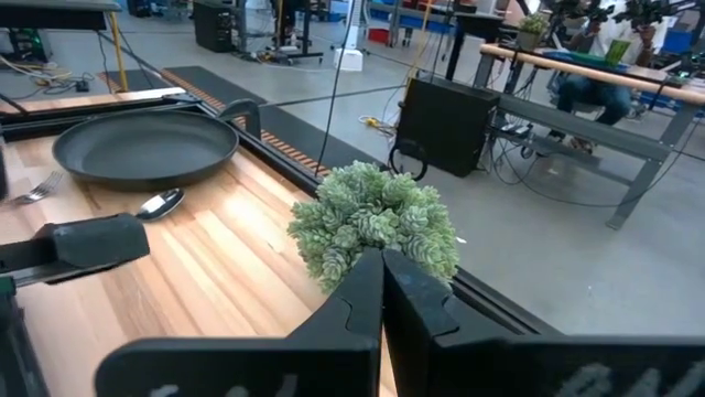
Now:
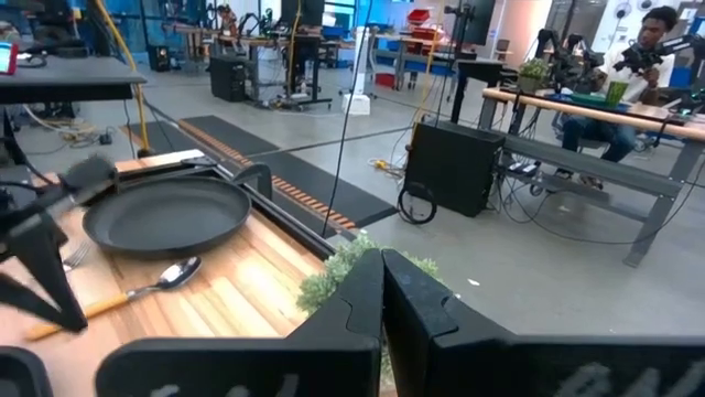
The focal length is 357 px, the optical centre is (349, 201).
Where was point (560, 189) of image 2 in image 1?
[550, 151]
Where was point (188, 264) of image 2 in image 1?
[170, 195]
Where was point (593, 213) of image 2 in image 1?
[581, 176]
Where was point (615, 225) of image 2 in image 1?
[601, 189]
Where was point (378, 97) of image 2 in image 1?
[371, 53]
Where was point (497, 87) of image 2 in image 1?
[495, 43]
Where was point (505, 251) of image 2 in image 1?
[493, 211]
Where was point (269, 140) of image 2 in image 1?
[257, 94]
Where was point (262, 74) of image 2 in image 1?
[250, 24]
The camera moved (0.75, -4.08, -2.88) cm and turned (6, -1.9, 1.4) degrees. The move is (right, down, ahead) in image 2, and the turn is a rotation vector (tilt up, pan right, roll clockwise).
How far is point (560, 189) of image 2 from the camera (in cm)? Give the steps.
In image 1: (550, 151)
Lens distortion: small
With the camera's turn undone = (550, 151) rotated by (-6, 1.9, -1.4) degrees = (563, 183)
Parallax in y = 183 - 189 = -6 px, too small to triangulate
Estimated depth ≈ 270.2 cm
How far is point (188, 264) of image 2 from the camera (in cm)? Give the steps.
In image 1: (170, 195)
Lens distortion: small
With the camera's turn undone = (170, 195) rotated by (-6, 1.9, -1.4) degrees = (184, 236)
Parallax in y = 236 - 264 = -28 px
Pixels from centre = 236 - 201 = 35 px
Depth = (focal length · move down - pixels from centre · move ahead) / parallax = (357 · (-4.08) - 35 · (-2.88)) / (-28) = (-1456.56 - (-100.8)) / (-28) = -1355.76 / (-28) = 48.4 cm
